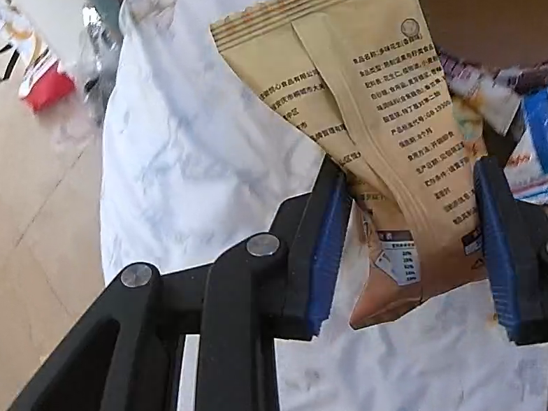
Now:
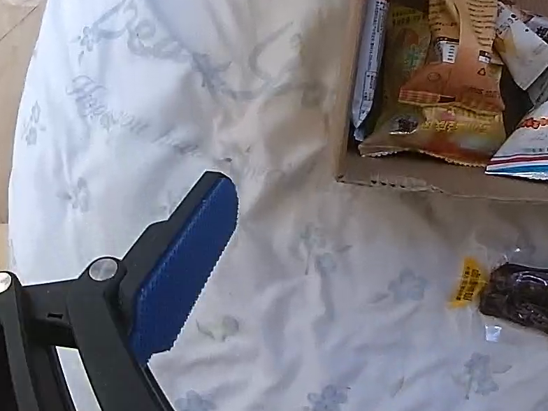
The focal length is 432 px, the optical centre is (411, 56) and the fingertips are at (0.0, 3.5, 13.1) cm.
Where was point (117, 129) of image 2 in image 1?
[189, 242]
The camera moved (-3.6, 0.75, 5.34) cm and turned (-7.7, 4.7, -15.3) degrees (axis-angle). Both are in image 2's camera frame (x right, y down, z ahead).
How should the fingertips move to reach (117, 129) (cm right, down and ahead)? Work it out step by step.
Same point in image 1: (189, 242)
Lens distortion: too large to triangulate
Depth ≈ 21.9 cm
Right of the camera ≈ -18.2 cm
Down from the camera ≈ 4.5 cm
Offset = (right, down, depth) - fingertips = (-18.2, 4.5, 21.9) - (0.0, 3.5, 13.1) = (-18.2, 1.0, 8.8) cm
Between the fingers? no
